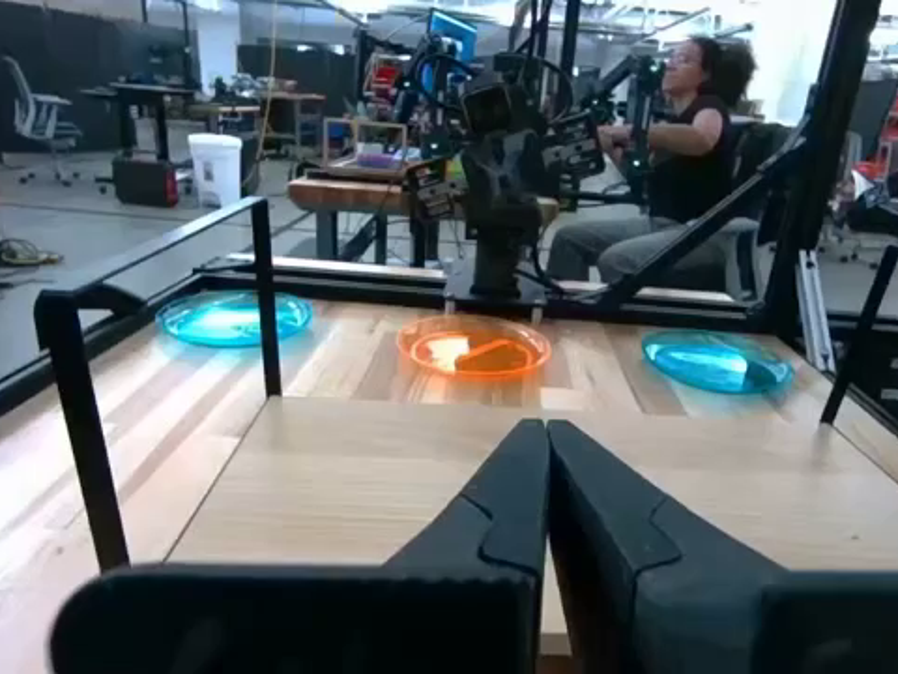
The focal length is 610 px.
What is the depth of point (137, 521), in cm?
35.7
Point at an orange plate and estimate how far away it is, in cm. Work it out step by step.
Pixel: (474, 347)
Edges: (398, 340), (549, 354)
Size in pixels = sqrt((549 - 398)^2 + (354 - 340)^2) = 152 px
Real size ≈ 16.6 cm
Depth = focal length * real size / size in pixels = 610 * 16.6 / 152 = 66.6 cm
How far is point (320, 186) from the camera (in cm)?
180.0
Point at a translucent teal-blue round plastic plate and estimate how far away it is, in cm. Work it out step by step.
Pixel: (713, 362)
Edges: (645, 355), (792, 370)
Size in pixels = sqrt((792 - 645)^2 + (370 - 355)^2) = 148 px
Real size ≈ 16.0 cm
Depth = focal length * real size / size in pixels = 610 * 16.0 / 148 = 65.9 cm
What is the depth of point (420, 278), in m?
0.840
